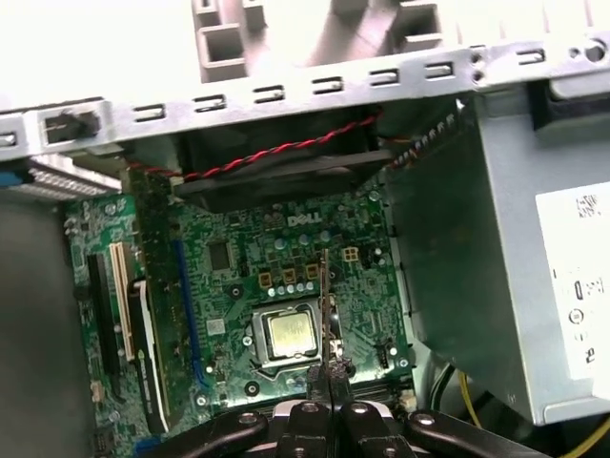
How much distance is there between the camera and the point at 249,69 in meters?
0.307

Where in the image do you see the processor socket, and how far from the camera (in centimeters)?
(292, 334), 28.6 centimeters

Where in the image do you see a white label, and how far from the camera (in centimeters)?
(572, 285), 15.7 centimeters

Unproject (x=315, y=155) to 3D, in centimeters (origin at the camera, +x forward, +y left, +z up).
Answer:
(15.3, -0.5, 3.2)

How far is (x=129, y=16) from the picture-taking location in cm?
30.9

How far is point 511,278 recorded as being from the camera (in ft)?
0.513

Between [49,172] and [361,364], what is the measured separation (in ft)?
0.806

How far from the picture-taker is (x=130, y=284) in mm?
224

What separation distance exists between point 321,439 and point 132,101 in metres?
0.127

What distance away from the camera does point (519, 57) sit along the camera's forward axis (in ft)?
0.478

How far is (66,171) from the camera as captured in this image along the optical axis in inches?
8.48

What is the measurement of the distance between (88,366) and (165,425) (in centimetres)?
10.7

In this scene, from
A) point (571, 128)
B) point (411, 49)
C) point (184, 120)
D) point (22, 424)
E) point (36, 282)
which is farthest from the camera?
point (411, 49)

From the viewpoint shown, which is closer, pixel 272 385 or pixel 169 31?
pixel 272 385

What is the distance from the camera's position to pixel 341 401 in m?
0.124

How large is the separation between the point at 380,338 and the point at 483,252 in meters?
0.145

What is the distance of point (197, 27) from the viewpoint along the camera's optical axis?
0.301 metres

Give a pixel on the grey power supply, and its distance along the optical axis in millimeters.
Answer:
(496, 239), 161 millimeters

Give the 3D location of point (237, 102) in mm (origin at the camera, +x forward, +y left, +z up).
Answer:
(138, 24, 48)
